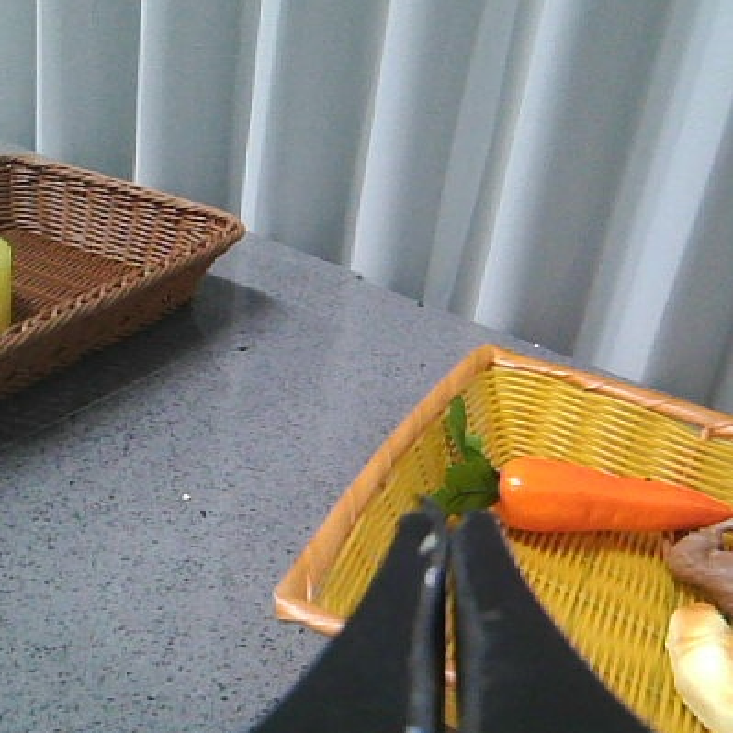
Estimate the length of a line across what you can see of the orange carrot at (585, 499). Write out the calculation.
Real span ≈ 13.7 cm
Edge pixels: (498, 490), (732, 516)
Span in pixels = √((732 − 498)² + (516 − 490)²) = 235 px
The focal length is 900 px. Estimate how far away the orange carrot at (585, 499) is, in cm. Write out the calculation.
Distance from the camera = focal length × real span ÷ span in pixels = 900 × 13.7 ÷ 235 = 52.5 cm
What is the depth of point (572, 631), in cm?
44.7
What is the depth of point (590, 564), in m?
0.499
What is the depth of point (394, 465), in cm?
45.3
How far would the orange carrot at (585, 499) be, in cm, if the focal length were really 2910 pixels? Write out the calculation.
Distance from the camera = focal length × real span ÷ span in pixels = 2910 × 13.7 ÷ 235 = 169.6 cm
